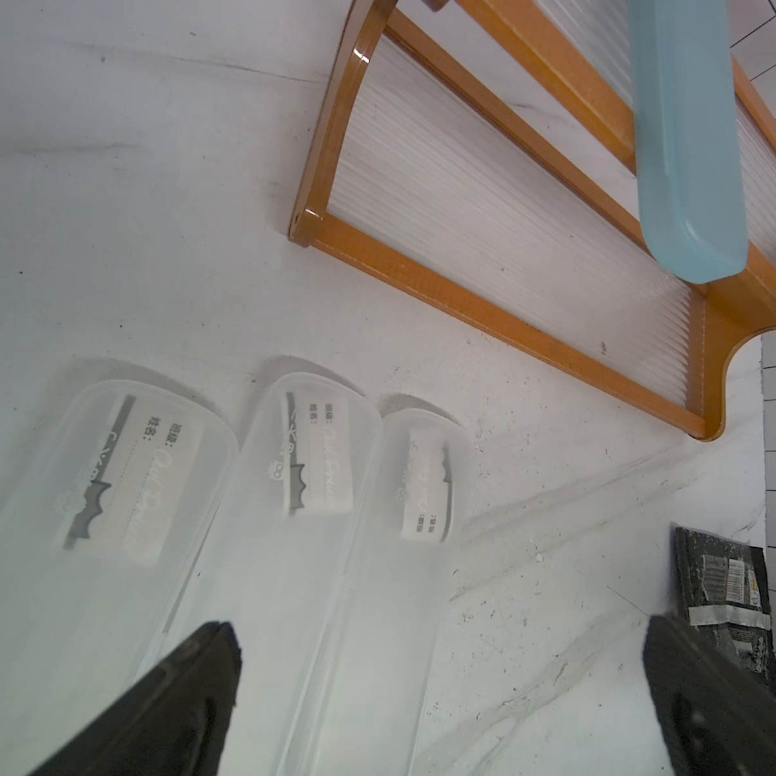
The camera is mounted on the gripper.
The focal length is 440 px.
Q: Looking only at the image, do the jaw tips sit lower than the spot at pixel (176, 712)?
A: no
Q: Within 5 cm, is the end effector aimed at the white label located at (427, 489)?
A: no
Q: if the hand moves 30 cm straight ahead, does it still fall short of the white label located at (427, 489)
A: no
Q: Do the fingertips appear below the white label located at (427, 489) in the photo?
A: yes
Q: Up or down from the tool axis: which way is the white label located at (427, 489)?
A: down
